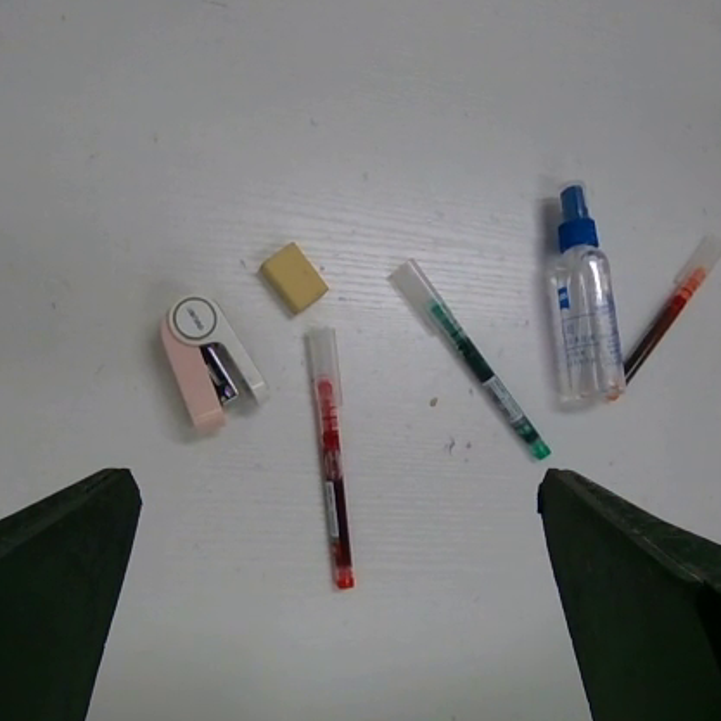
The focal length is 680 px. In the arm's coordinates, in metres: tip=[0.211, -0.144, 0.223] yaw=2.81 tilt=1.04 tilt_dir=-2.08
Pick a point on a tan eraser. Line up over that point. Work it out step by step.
Tan eraser: at (291, 277)
Going straight down, the gripper lands at: (239, 488)
Offset right in the image ≈ 0.024 m
Offset up in the image ≈ 0.111 m
Image right, in the arm's axes = (cos(yaw), sin(yaw)) = (cos(2.81), sin(2.81)) = (-0.946, 0.326)
Image up, in the arm's axes = (-sin(yaw), cos(yaw)) = (-0.326, -0.946)
Move = offset right × image right + offset up × image up = 0.024 × (-0.946, 0.326) + 0.111 × (-0.326, -0.946) = (-0.059, -0.097) m
Goal = tip + move = (0.211, -0.144) + (-0.059, -0.097) = (0.152, -0.241) m
Length of the move = √((-0.059)² + (-0.097)²) = 0.114 m
Lined up before moving (within 0.02 m)? 0.114 ≥ 0.02, so no
